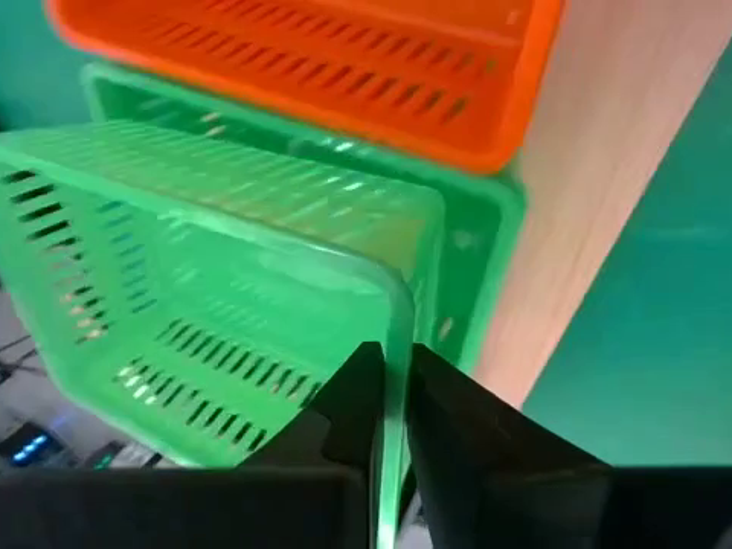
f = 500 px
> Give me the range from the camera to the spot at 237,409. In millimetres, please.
187
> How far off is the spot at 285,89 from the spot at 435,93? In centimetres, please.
4.5
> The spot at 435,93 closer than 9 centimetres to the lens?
no
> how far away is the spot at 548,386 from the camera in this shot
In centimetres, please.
31.7
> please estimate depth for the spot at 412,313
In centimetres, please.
8.8
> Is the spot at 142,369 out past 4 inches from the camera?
yes
